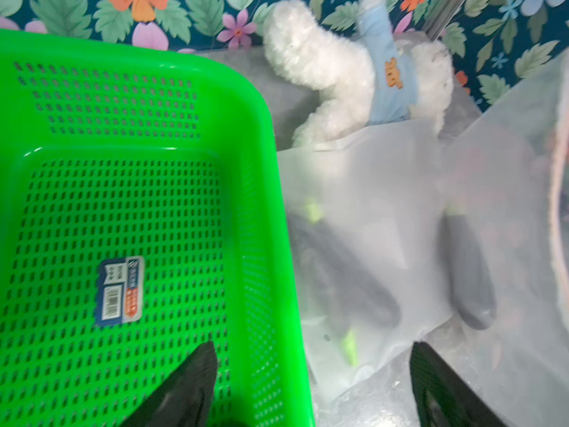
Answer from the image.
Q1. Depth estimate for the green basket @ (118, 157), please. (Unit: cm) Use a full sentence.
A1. Relative to the camera, the green basket sits at a depth of 28.2 centimeters.

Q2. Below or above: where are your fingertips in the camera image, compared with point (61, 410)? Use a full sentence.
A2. The fingertips appear above point (61, 410) in the camera image.

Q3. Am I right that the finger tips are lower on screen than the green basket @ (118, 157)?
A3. Yes.

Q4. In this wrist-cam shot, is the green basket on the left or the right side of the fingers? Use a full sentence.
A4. Horizontally, the green basket is offset from the gripper to the left.

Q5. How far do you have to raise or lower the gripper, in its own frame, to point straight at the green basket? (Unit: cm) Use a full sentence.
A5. Relative to where the jaws point in the wrist view, the green basket is 0.7 centimeters up.

